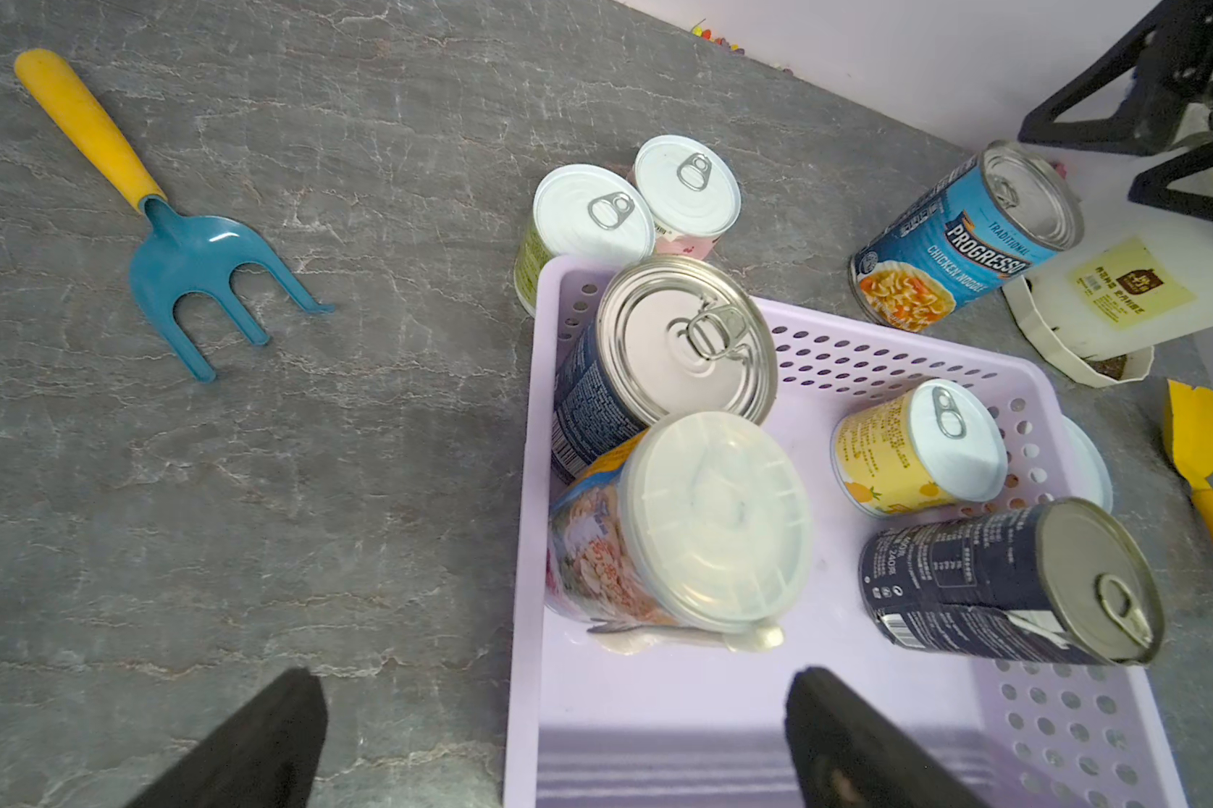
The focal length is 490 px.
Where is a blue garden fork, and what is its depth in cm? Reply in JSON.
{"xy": [190, 253], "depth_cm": 27.0}
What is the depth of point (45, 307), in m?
0.252
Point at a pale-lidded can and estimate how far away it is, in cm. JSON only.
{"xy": [592, 216], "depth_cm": 28.6}
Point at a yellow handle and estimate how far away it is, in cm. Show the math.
Pixel: (45, 74)
Endpoints: (27, 51), (146, 195)
Span in pixels = √((146 − 27)² + (195 − 51)²) = 187 px
True span ≈ 9.7 cm
Distance = focal length × true span / span in pixels = 490 × 9.7 / 187 = 25.4 cm
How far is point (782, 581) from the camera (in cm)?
14.8
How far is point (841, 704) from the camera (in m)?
0.077
